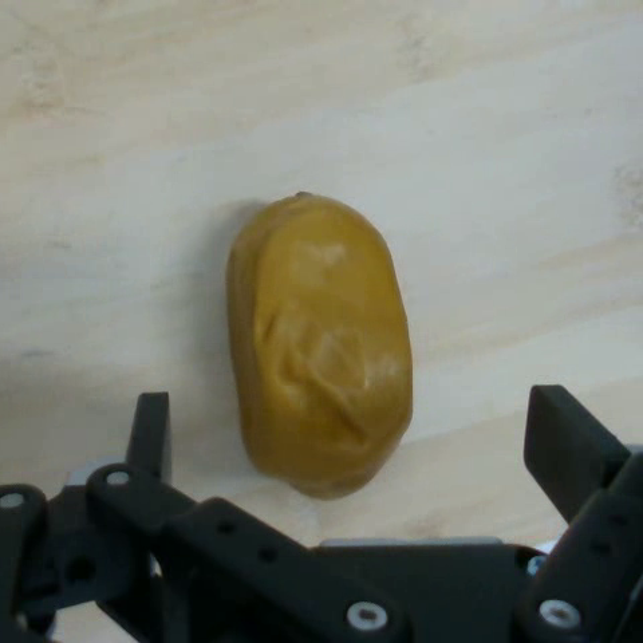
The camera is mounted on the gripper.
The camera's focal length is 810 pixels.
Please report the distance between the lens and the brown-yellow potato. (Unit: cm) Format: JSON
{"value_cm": 20.4}
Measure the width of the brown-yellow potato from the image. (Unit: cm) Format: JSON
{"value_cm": 4.6}
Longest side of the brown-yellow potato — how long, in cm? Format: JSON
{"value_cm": 8.4}
